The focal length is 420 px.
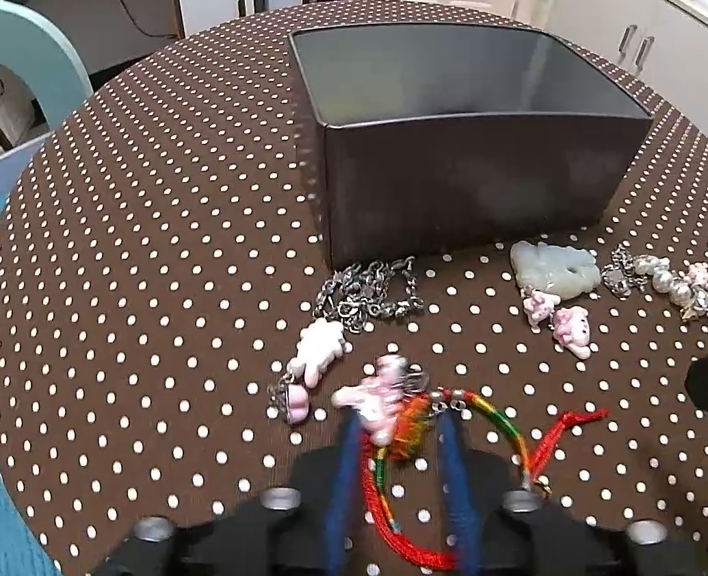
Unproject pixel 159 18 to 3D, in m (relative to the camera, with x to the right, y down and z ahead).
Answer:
(-0.997, -1.333, 1.607)

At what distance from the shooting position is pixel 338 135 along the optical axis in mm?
119

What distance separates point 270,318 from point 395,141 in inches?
3.14

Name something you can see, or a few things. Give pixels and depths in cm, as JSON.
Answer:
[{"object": "dotted round table", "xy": [160, 285], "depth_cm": 16.9}, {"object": "white-pink keychain", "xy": [317, 353], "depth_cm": 14.2}, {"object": "orange tassel", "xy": [409, 428], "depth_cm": 12.5}, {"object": "grey open box", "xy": [468, 175], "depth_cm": 14.4}]

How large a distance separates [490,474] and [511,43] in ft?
0.709

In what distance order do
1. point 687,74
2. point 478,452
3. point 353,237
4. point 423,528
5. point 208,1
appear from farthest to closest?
1. point 208,1
2. point 687,74
3. point 353,237
4. point 423,528
5. point 478,452

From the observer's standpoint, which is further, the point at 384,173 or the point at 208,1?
the point at 208,1

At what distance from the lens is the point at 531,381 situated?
14.2cm

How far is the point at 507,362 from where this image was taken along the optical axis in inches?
5.79

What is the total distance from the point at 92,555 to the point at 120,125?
264mm

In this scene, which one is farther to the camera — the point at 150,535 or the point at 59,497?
the point at 59,497

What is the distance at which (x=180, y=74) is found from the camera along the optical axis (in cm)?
29.3

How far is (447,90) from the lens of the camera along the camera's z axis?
0.214 meters

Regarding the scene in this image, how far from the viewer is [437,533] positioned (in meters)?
0.112

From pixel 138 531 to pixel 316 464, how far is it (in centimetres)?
4.3

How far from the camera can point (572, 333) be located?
14.8 centimetres

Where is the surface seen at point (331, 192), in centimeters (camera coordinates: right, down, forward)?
(-0.8, -3.2, 13.8)

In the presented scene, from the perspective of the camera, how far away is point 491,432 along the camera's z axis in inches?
5.18
